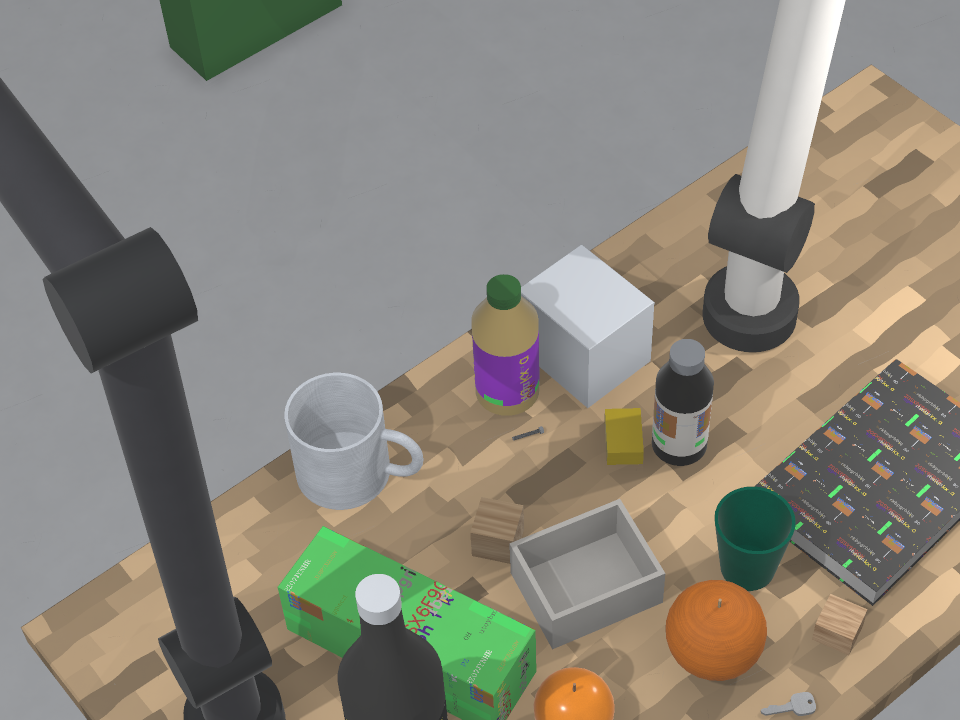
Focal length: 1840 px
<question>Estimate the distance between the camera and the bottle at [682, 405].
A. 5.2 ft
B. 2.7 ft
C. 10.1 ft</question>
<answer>A.</answer>
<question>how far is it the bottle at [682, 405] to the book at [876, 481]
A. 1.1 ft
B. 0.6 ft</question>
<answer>B.</answer>
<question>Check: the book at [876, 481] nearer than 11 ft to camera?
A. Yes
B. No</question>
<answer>A.</answer>
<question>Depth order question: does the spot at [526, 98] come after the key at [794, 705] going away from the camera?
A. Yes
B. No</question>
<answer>A.</answer>
